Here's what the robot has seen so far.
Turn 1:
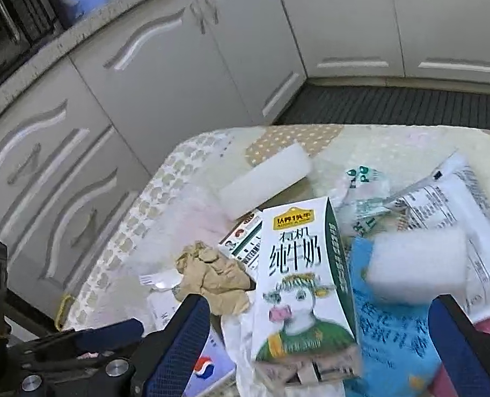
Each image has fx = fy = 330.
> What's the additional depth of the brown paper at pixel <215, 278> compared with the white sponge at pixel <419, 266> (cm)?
7.3 centimetres
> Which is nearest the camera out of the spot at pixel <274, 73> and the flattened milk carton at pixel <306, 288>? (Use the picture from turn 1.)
the flattened milk carton at pixel <306, 288>
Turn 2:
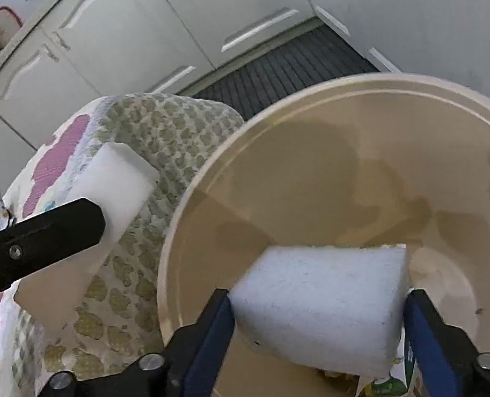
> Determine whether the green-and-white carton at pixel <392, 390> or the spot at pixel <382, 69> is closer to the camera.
the green-and-white carton at pixel <392, 390>
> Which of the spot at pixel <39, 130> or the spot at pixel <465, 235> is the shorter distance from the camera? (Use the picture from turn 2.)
the spot at pixel <465, 235>
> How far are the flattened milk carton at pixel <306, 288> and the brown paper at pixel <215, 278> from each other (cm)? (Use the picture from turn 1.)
9.5 centimetres
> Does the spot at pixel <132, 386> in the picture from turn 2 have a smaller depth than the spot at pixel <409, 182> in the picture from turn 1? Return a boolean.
true
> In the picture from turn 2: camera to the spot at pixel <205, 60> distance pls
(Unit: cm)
128.3 centimetres
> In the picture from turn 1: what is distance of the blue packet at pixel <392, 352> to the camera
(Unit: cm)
15.1 centimetres
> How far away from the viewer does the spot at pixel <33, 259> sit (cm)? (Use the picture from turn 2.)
10.2 centimetres
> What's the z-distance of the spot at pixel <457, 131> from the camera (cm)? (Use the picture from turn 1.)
28.3 centimetres
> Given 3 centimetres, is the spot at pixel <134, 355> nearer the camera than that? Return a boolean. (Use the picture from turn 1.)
false
